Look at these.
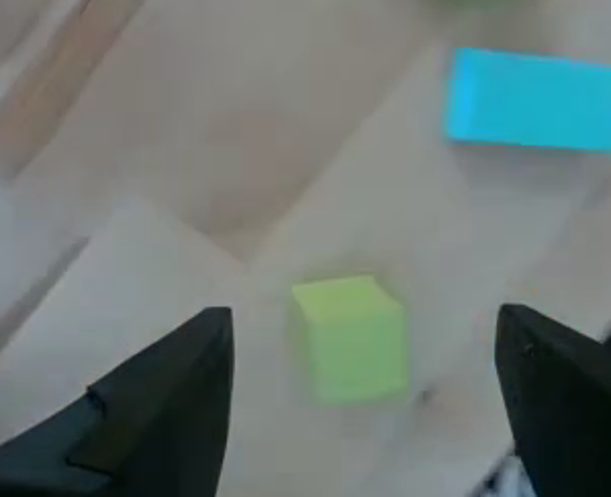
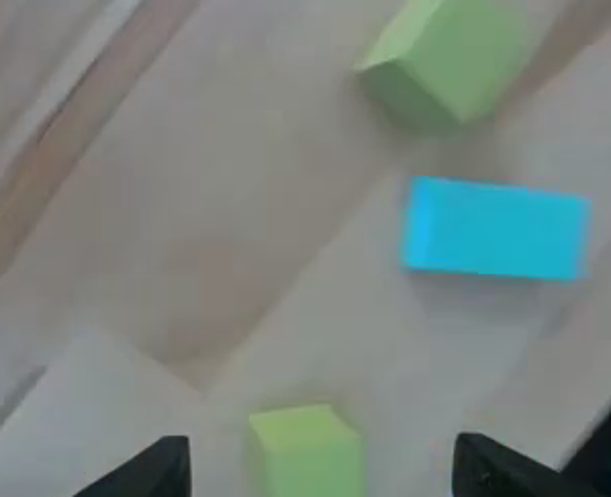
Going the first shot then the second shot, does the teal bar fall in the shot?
yes
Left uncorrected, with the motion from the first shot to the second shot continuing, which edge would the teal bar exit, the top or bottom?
bottom
